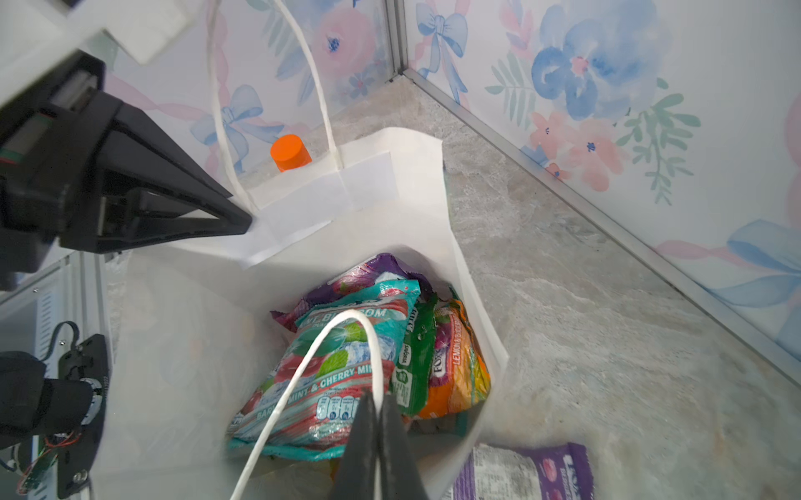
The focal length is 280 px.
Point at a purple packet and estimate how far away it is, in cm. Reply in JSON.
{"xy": [502, 473], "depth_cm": 28.4}
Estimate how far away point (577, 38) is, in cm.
33.5
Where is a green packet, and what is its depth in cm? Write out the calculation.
Location: (413, 367)
Endpoints: (405, 414), (421, 301)
Span in the image = √((421 − 405)² + (414 − 301)²) = 114 px
Real span ≈ 8.4 cm
Depth = focal length × real span ÷ span in the image = 280 × 8.4 ÷ 114 = 20.6 cm
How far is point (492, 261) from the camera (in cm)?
40.0
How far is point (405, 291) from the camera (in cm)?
24.4
